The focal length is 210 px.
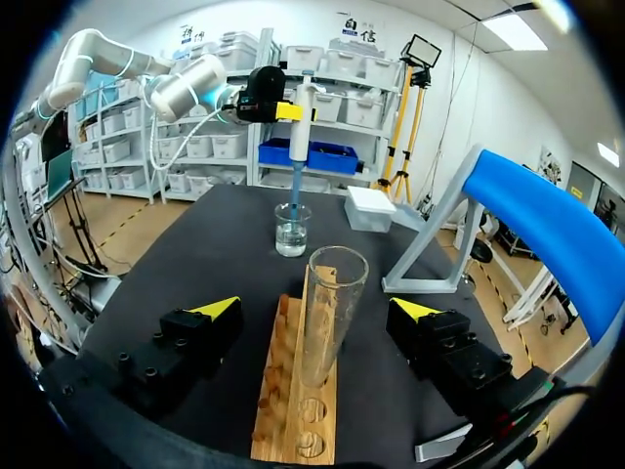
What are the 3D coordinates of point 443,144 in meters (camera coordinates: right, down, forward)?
(1.547, -1.025, 2.017)

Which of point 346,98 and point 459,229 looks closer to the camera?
point 346,98

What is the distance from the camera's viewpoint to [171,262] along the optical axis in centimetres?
31.4

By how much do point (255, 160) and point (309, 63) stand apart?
3.222 feet

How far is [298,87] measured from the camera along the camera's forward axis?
0.810 feet

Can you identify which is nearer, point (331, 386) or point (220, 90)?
point (331, 386)

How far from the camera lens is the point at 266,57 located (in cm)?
121.7

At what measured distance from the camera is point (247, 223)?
1.514 feet

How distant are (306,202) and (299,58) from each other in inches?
56.45

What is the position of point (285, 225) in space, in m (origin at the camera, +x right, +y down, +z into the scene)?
(-0.053, -0.005, 0.348)

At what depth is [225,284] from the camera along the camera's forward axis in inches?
11.85

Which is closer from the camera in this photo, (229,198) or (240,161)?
(229,198)

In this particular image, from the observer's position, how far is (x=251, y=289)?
30.4 centimetres

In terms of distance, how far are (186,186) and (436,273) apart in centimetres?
237.5

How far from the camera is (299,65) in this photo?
127.7 cm

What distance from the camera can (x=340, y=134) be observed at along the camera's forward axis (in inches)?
81.46

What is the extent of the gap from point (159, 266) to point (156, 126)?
6.997ft

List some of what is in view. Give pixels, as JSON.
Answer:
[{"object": "upright test tube", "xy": [328, 313]}]
